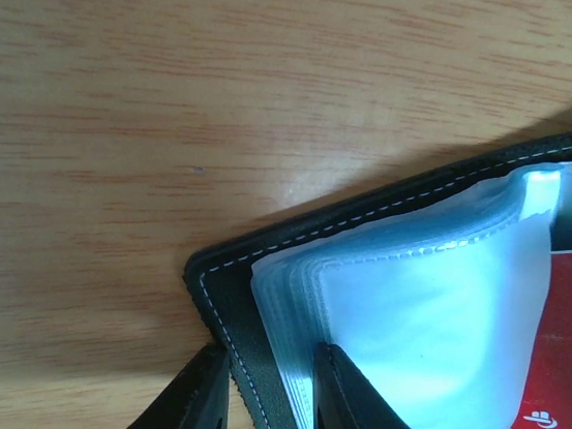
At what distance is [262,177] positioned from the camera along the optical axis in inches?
2.96

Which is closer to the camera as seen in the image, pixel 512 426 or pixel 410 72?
pixel 410 72

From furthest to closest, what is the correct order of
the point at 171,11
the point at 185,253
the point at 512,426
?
the point at 512,426, the point at 185,253, the point at 171,11

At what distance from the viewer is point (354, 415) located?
0.063 meters

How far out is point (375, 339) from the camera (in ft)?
0.299

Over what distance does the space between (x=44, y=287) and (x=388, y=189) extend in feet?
0.228

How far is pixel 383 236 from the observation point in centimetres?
8.0

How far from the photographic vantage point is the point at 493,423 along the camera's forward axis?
0.386 feet

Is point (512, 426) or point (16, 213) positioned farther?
point (512, 426)

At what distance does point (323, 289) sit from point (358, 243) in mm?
12

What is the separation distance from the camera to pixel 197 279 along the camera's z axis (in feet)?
0.257

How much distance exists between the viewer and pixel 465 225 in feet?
0.260

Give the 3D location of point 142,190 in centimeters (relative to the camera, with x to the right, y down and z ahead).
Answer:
(-2.5, -0.4, 7.0)

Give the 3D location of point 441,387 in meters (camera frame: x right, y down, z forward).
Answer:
(0.039, 0.044, 0.102)

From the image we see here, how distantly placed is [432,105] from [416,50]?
0.011 metres

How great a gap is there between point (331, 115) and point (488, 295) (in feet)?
0.178

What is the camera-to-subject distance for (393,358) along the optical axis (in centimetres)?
9.5

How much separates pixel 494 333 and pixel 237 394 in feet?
0.216

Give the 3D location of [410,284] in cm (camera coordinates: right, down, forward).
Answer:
(2.6, 1.5, 8.4)

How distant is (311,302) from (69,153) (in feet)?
0.173

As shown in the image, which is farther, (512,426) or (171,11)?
(512,426)

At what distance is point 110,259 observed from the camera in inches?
2.94

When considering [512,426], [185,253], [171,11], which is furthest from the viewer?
[512,426]
